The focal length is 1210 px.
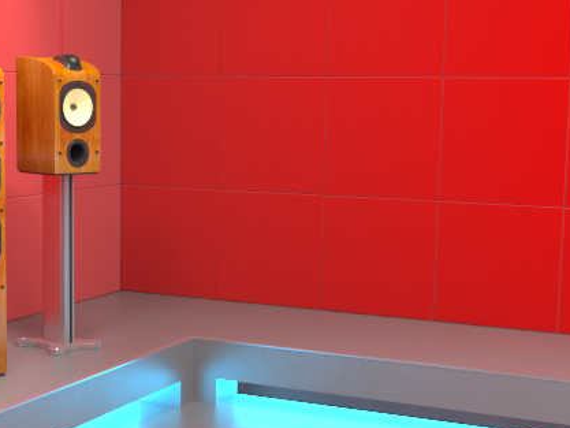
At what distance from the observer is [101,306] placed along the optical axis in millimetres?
5209

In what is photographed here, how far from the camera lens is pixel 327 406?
15.2 ft

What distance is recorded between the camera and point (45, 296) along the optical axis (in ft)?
14.3

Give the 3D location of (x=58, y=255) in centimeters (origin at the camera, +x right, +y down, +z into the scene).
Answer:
(-81, 15, 430)

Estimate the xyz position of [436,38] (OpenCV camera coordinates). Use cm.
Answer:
(60, -70, 498)

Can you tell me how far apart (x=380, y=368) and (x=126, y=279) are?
5.61ft

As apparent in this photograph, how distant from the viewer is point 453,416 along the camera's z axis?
4454 millimetres

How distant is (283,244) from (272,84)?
0.69 m

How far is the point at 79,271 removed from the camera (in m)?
5.31

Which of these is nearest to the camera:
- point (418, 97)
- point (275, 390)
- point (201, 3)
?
point (275, 390)

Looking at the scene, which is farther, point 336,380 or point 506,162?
point 506,162

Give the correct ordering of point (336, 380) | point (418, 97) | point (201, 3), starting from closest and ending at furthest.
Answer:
1. point (336, 380)
2. point (418, 97)
3. point (201, 3)

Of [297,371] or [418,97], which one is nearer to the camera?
[297,371]

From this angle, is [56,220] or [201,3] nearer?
[56,220]

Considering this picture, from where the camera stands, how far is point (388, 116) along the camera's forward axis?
5080mm

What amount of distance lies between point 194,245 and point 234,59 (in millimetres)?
851

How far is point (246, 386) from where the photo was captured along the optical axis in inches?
188

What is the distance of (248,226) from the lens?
5.37 meters

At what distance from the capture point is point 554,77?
190 inches

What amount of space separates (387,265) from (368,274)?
0.30 ft

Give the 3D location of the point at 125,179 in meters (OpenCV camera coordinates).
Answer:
(-0.74, -0.16, 5.59)

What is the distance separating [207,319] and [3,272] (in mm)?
1293

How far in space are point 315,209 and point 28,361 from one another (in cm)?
160
